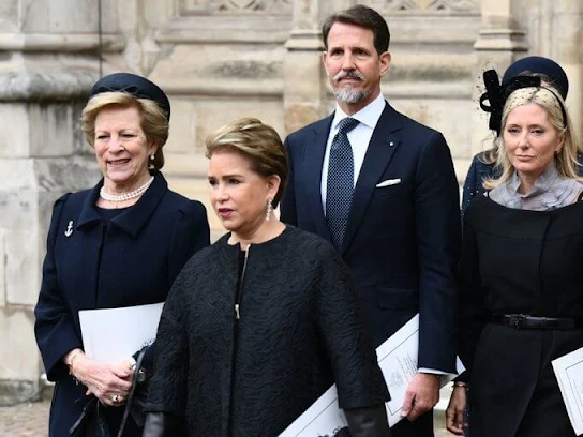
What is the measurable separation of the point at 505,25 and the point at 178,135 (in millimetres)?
3080

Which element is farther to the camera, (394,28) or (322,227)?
(394,28)

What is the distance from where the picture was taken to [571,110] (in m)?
16.1

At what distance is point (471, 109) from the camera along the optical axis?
55.4ft

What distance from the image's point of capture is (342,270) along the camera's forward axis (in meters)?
8.12

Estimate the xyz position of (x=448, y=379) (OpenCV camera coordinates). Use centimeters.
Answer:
(47, 49, 980)

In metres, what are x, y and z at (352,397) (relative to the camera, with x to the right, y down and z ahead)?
(0.15, 0.44, 7.94)

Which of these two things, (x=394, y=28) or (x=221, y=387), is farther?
(x=394, y=28)

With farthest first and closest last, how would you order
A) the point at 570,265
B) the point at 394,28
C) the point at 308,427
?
1. the point at 394,28
2. the point at 570,265
3. the point at 308,427

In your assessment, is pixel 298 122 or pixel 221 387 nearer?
pixel 221 387

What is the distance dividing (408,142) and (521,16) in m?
6.60

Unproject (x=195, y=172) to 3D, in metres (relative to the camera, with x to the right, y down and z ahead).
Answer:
(-0.55, -0.26, 18.72)

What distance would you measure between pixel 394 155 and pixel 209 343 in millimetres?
1982

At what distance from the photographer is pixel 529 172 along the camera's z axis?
32.1 feet

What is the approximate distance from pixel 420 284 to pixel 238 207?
5.93 ft

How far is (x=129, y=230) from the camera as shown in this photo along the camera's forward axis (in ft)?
31.4

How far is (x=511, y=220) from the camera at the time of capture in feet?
32.3

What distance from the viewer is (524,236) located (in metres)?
9.73

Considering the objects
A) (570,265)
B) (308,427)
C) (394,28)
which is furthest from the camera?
(394,28)

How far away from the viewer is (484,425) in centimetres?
989

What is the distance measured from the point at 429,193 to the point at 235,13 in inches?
350

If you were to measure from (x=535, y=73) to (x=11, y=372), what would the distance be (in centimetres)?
650

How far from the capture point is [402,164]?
390 inches
